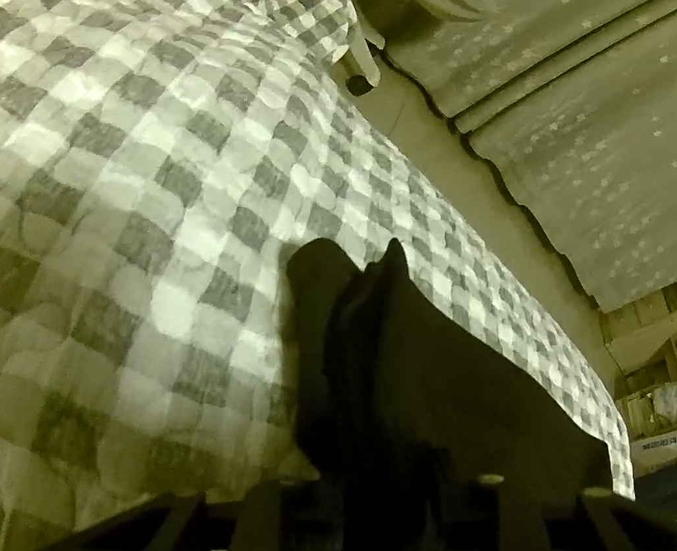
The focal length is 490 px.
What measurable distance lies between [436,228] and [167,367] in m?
0.218

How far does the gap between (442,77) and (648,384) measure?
1632mm

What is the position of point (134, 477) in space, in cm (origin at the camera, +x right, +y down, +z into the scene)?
(-5.4, 5.0, 11.1)

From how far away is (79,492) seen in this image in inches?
3.84

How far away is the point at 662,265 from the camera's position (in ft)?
6.201

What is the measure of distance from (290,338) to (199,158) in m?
0.076

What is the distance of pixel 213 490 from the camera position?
12.6 centimetres

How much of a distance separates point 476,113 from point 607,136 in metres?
0.514

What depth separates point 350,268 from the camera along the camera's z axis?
8.28 inches

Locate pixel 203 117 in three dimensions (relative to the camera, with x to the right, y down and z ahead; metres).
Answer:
(-0.055, -0.064, 0.186)

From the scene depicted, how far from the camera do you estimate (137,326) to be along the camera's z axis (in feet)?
0.433

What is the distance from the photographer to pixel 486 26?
4.989 ft

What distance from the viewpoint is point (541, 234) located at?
2054mm

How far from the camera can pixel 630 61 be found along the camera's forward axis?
1407mm

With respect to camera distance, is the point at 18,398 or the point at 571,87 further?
the point at 571,87

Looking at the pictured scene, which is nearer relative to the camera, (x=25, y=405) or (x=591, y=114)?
(x=25, y=405)

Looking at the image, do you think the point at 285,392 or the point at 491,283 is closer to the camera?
the point at 285,392

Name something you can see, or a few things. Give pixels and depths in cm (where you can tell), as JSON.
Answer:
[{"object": "black garment", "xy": [428, 353]}, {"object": "checked quilt", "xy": [67, 176], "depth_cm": 13.4}]
